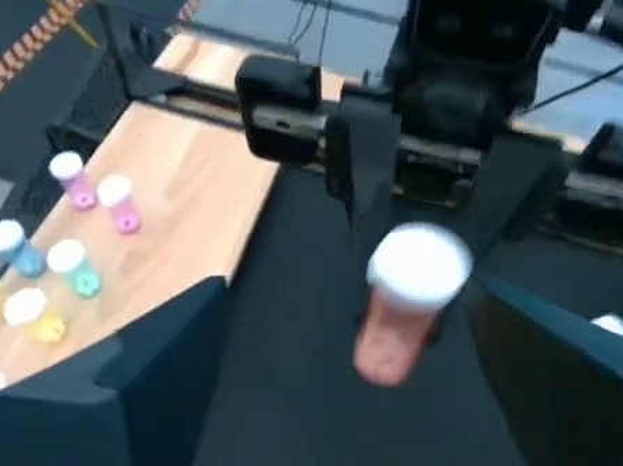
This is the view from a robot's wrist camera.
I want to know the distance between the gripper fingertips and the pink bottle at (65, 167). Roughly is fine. 15 in.
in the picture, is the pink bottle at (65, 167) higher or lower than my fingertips Higher.
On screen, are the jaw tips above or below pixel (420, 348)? Above.
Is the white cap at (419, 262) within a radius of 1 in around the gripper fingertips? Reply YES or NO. NO.
